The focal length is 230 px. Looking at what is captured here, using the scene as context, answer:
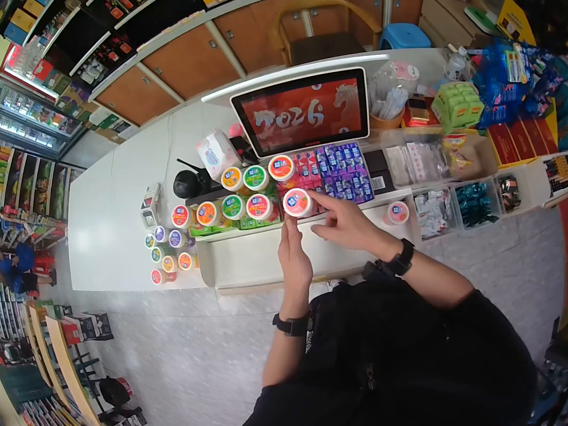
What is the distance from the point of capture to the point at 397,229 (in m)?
0.569

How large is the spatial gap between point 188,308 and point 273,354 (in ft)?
5.036

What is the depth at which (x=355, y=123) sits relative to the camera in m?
0.436

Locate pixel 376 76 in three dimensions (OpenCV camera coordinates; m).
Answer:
(0.223, -0.328, 0.452)

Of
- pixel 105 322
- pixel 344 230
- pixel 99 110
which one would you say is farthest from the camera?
pixel 105 322

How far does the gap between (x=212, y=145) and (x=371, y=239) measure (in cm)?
45.8

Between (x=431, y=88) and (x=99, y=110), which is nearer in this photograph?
(x=431, y=88)

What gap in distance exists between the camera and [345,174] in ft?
1.759

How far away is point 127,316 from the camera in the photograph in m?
1.829

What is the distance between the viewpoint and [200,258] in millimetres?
684

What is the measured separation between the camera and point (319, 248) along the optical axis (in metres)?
0.590

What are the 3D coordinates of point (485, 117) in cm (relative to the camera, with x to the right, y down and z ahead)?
(58.6, -28.0, 43.2)

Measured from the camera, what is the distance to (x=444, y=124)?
1.555 feet

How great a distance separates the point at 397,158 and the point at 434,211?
22.0cm

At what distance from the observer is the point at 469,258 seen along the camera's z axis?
1230 mm

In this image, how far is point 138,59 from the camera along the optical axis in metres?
1.127

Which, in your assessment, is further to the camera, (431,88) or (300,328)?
(431,88)

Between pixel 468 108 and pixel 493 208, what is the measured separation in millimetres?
403

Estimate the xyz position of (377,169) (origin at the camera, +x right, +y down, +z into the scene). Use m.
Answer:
(0.228, -0.106, 0.528)

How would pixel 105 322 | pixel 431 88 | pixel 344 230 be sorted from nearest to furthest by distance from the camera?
pixel 344 230, pixel 431 88, pixel 105 322

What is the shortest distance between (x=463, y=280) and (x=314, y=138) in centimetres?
41.1

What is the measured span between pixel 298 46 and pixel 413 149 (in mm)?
1312
